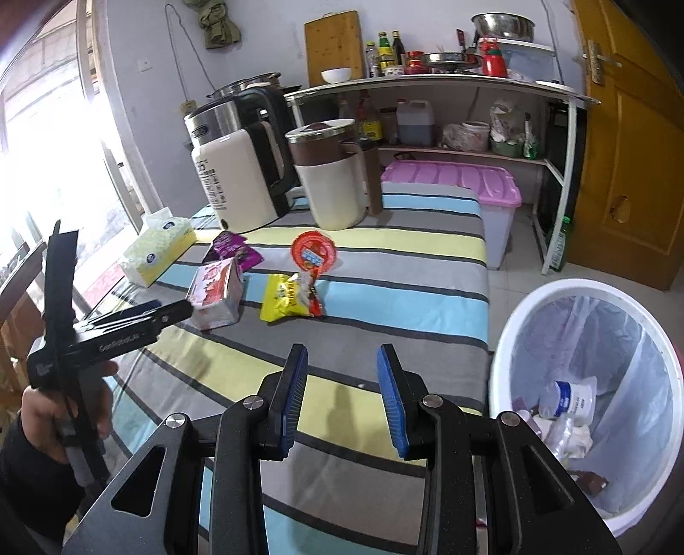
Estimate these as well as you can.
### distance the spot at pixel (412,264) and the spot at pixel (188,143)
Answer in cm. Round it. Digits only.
148

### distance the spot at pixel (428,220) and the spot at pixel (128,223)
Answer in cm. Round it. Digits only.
151

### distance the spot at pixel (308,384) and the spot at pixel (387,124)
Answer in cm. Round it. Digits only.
121

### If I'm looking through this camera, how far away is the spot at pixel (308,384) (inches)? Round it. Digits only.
7

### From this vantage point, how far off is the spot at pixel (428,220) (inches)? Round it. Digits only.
13

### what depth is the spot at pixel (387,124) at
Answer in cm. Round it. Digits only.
104

